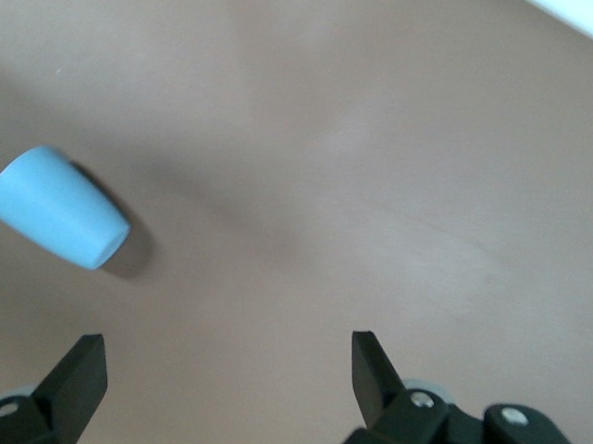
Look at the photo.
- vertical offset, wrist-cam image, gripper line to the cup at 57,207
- up: 18 mm
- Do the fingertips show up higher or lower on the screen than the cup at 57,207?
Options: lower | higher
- lower
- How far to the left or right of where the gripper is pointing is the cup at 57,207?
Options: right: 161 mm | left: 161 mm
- left: 161 mm
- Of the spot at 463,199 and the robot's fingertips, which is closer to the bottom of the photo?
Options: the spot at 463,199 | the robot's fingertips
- the robot's fingertips
